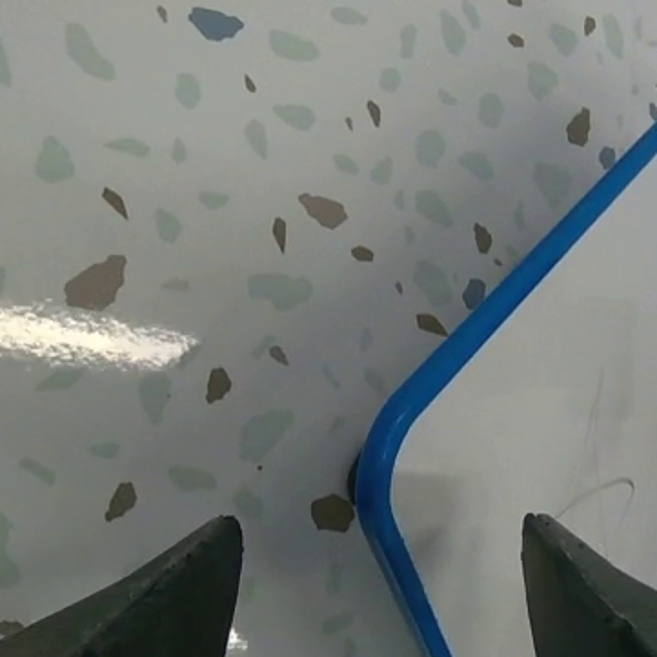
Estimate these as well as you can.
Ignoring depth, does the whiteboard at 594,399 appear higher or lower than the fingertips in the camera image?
Higher.
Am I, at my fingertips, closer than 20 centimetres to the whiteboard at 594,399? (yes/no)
Yes.
